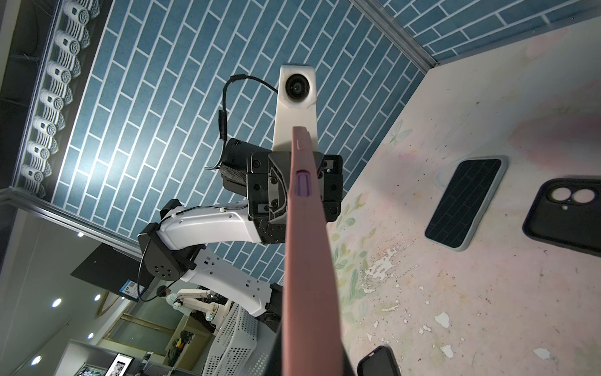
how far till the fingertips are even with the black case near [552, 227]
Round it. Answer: 5in.
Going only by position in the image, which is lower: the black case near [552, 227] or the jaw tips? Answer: The jaw tips.
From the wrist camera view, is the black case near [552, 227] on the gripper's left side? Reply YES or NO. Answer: NO.
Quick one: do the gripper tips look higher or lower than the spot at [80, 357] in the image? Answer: Higher.
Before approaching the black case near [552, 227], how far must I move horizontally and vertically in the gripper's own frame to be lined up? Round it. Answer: 11in to the right / 2in down.
